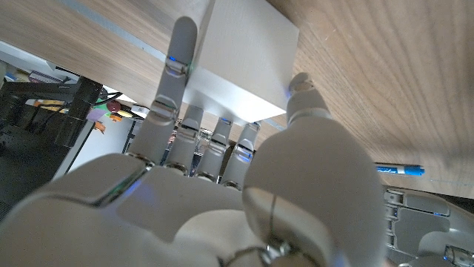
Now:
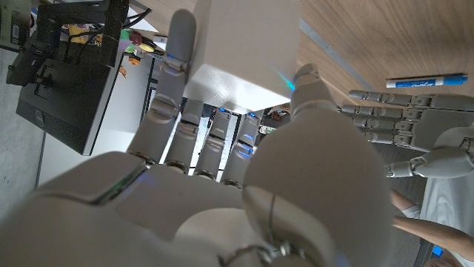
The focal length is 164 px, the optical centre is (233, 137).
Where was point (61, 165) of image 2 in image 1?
out of view
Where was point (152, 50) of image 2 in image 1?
[131, 115]
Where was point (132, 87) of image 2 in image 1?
[110, 143]
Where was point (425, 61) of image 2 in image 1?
[384, 154]
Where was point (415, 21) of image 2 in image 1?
[367, 130]
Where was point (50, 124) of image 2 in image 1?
out of view
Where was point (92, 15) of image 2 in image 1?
[60, 95]
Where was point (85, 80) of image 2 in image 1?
[43, 151]
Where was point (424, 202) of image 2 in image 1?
out of view
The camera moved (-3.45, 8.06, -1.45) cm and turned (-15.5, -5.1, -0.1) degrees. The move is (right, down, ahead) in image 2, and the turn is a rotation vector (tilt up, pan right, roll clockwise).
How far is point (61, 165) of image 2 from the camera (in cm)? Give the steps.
Match in image 1: out of view, so can't triangulate
Depth by eye ≈ 167.6 cm
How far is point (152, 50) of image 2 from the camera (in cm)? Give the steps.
Match in image 1: (131, 115)
Lens distortion: small, but non-square pixels can throw off triangulation
Depth by eye ≈ 79.2 cm
